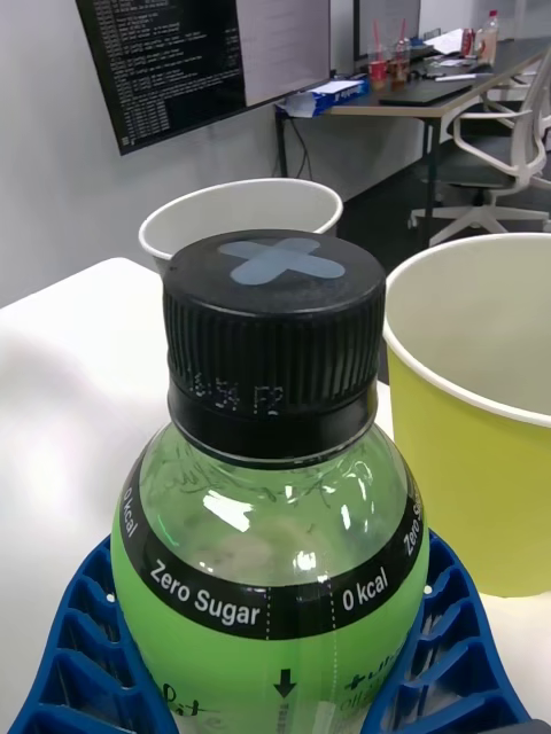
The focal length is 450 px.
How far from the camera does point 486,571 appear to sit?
344 millimetres

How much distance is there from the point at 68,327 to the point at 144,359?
0.661 ft

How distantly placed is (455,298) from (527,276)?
0.187 ft

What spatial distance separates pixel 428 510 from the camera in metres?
0.338

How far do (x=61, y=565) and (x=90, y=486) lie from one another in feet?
0.309

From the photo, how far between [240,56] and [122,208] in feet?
2.536

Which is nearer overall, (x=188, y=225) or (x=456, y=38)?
(x=188, y=225)

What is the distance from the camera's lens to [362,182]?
3021 millimetres

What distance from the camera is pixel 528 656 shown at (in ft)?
1.082

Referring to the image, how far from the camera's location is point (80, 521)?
47.3 centimetres

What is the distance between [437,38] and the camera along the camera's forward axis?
10.296 ft

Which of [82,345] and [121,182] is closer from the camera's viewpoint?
[82,345]

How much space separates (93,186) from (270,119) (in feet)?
3.343

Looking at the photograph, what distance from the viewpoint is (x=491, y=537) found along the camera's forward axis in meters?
0.308

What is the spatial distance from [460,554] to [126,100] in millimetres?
1728

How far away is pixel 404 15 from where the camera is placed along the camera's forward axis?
7.610 ft

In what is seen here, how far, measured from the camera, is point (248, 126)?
84.77 inches

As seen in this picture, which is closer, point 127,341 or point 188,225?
point 188,225

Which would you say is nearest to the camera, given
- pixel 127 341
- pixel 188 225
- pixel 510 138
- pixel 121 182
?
pixel 188 225

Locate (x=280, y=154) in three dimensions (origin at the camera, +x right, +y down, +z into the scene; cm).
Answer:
(5.1, -112.8, 233.6)

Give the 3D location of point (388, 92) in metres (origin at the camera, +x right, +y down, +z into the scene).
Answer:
(0.571, -1.353, 2.166)

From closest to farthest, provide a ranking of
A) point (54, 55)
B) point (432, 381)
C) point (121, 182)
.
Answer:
point (432, 381) → point (54, 55) → point (121, 182)

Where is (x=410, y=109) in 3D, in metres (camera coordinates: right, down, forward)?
(0.591, -1.109, 1.891)
